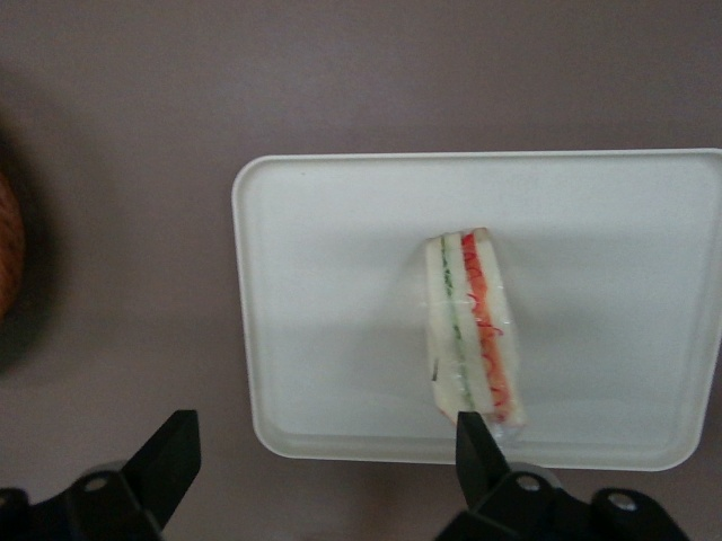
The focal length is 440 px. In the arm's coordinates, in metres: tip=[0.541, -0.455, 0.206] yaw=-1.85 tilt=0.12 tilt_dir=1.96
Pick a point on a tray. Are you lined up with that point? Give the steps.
Tray: at (327, 293)
Going straight down, the gripper lands at: (370, 282)
Error right in the picture ≈ -0.036 m
Error up in the picture ≈ -0.010 m
Picture right, in the arm's axes = (cos(yaw), sin(yaw)) = (cos(-1.85), sin(-1.85)) = (-0.276, -0.961)
Picture up, in the arm's axes = (-sin(yaw), cos(yaw)) = (0.961, -0.276)
Move = error right × picture right + error up × picture up = -0.036 × (-0.276, -0.961) + (-0.010) × (0.961, -0.276) = (0.000, 0.037) m
Target = tip + move = (0.541, -0.455) + (0.000, 0.037) = (0.541, -0.418) m
Length of the move = √(0.000² + 0.037²) = 0.037 m
Lined up (within 0.02 m)? 0.037 ≥ 0.02, so no
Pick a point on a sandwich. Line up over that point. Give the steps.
Sandwich: at (474, 333)
Going straight down, the gripper lands at: (370, 282)
Error right in the picture ≈ 0.075 m
Error up in the picture ≈ -0.019 m
Picture right, in the arm's axes = (cos(yaw), sin(yaw)) = (cos(-1.85), sin(-1.85)) = (-0.276, -0.961)
Picture up, in the arm's axes = (-sin(yaw), cos(yaw)) = (0.961, -0.276)
Move = error right × picture right + error up × picture up = 0.075 × (-0.276, -0.961) + (-0.019) × (0.961, -0.276) = (-0.039, -0.067) m
Target = tip + move = (0.541, -0.455) + (-0.039, -0.067) = (0.502, -0.522) m
Length of the move = √((-0.039)² + (-0.067)²) = 0.078 m
Already lined up (within 0.02 m)? 0.078 ≥ 0.02, so no
